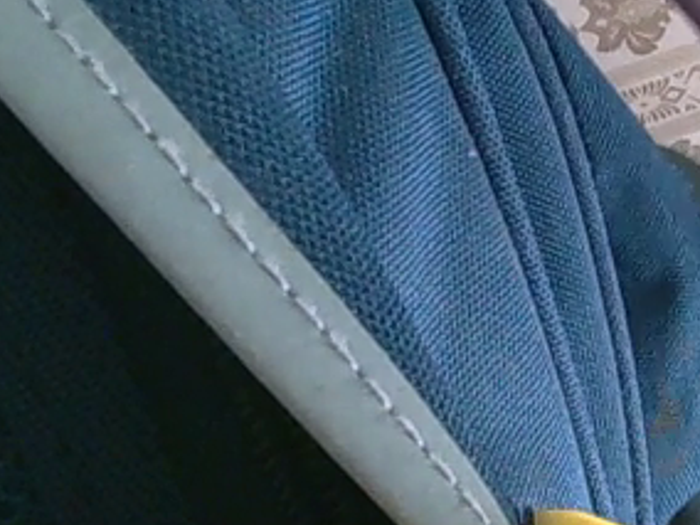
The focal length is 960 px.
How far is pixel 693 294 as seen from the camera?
0.577 feet

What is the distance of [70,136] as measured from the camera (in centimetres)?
7.0

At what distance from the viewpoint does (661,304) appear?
171mm

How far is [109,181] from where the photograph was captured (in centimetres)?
7.1

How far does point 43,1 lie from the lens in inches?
2.74

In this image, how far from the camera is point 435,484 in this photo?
7.3 cm

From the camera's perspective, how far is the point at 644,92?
2.306 feet

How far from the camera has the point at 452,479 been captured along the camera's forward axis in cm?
7.3

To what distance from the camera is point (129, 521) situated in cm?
9.1
